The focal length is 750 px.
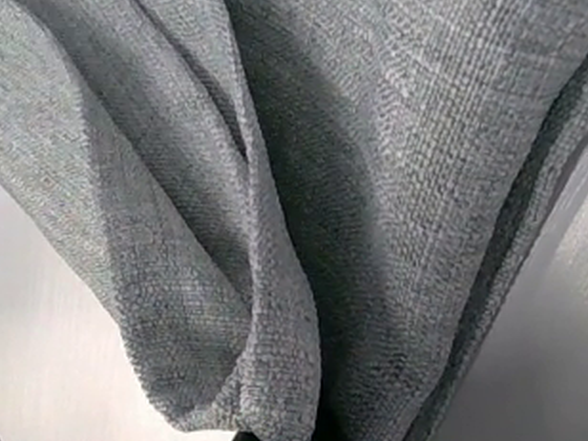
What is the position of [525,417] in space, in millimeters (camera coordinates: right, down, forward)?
(36, 31, 113)

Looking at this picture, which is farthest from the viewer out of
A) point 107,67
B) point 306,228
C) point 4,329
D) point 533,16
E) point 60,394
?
point 4,329

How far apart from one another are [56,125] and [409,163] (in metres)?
0.092

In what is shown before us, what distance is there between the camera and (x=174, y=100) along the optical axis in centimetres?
15.9

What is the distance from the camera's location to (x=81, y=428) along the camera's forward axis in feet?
0.830

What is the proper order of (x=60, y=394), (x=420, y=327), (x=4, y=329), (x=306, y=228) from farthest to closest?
1. (x=4, y=329)
2. (x=60, y=394)
3. (x=306, y=228)
4. (x=420, y=327)

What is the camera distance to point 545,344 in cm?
10.9

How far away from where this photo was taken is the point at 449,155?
110 millimetres

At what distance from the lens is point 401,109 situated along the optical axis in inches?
4.58

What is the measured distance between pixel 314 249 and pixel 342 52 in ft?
0.115

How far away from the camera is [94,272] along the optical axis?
0.526 feet

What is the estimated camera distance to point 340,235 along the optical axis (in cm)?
13.4

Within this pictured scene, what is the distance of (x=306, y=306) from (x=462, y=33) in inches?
2.01

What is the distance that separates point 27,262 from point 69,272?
35 millimetres

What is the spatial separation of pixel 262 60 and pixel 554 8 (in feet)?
0.208

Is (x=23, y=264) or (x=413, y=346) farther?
(x=23, y=264)

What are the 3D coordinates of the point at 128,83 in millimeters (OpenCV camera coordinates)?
(-36, -30, 169)

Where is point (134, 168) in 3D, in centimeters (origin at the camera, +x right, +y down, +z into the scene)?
(-3.4, -1.1, 16.3)

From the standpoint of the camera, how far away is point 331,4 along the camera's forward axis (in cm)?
13.1

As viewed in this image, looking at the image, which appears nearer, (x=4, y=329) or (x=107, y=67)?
(x=107, y=67)

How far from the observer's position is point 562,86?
0.101 m

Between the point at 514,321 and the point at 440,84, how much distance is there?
0.121 feet
